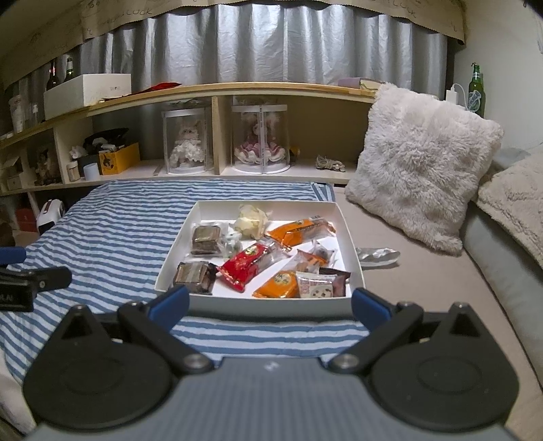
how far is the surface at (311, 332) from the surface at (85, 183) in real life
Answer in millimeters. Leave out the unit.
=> 973
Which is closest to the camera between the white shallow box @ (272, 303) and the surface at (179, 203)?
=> white shallow box @ (272, 303)
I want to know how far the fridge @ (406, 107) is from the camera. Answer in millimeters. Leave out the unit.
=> no fridge in view
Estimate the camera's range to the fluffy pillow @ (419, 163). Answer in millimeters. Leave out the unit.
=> 490
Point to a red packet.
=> (249, 263)
